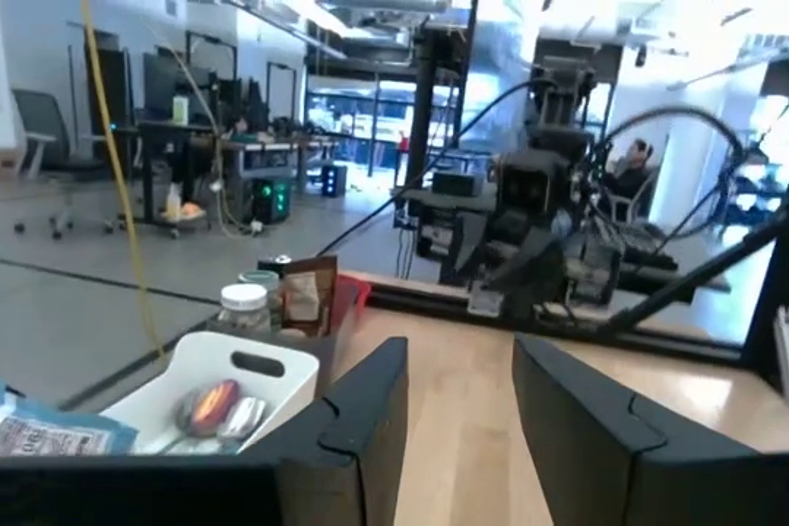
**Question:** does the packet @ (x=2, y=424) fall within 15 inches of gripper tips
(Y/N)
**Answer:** Y

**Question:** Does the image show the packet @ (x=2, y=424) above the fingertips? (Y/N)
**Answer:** N

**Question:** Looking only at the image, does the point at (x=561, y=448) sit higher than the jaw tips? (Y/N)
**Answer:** N

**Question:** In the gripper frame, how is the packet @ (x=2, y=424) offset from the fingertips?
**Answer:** left by 8.4 inches; down by 3.8 inches; forward by 3.7 inches

